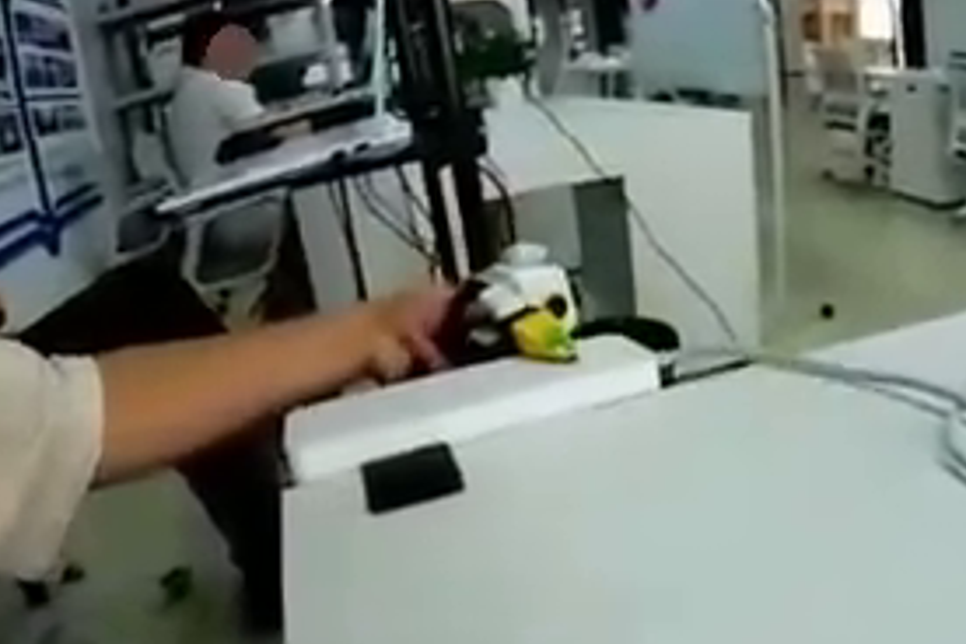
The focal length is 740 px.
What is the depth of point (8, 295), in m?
2.187
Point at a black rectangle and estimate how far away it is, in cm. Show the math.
Pixel: (421, 474)
Edge pixels: (364, 492), (457, 464)
Size in pixels = √((457 - 364)² + (492 - 464)²) = 97 px
True size ≈ 5.0 cm
Depth = focal length · true size / size in pixels = 740 · 5.0 / 97 = 38.1 cm
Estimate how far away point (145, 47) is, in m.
4.236
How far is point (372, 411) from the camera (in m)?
0.423
